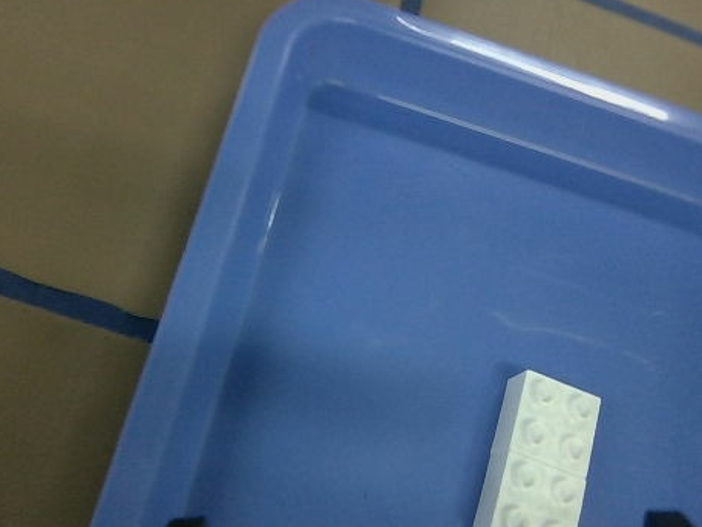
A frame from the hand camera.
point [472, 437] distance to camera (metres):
0.291
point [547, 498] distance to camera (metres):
0.267
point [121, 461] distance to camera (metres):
0.230
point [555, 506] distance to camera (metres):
0.266
